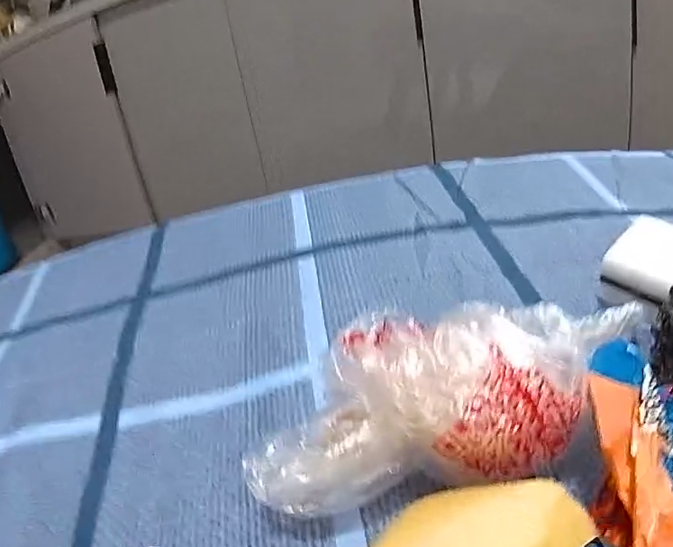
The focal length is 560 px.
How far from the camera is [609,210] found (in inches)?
13.01

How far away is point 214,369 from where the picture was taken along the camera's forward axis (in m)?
0.25

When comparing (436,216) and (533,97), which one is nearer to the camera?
(436,216)

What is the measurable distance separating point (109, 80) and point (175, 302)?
128.0 cm

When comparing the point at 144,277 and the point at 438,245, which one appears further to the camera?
the point at 144,277

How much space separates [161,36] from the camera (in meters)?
1.24

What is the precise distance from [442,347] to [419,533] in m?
0.06

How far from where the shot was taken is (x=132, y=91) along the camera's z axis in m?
1.35

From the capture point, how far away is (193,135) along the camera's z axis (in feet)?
4.51

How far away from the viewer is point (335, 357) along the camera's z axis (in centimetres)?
17.5

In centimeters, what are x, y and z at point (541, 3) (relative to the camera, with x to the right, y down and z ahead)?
(38.0, -55.6, 95.9)

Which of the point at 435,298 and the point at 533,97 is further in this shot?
the point at 533,97

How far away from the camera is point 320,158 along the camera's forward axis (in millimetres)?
1310

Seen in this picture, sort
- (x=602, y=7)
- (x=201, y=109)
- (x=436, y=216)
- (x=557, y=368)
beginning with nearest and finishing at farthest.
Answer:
(x=557, y=368) → (x=436, y=216) → (x=602, y=7) → (x=201, y=109)

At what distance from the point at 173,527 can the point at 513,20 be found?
109.5 cm

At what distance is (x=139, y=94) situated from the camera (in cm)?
135.0

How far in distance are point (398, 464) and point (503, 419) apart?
0.112 ft

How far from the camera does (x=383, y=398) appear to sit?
0.16m

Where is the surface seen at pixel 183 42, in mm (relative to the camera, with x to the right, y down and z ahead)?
(-369, -575, 1241)

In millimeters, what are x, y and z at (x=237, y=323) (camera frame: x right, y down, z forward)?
(-51, 25, 282)

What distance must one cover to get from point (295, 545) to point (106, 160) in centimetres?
153.9

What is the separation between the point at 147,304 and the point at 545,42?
98.5 cm

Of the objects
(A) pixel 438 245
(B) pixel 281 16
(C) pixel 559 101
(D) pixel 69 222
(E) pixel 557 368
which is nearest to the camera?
(E) pixel 557 368
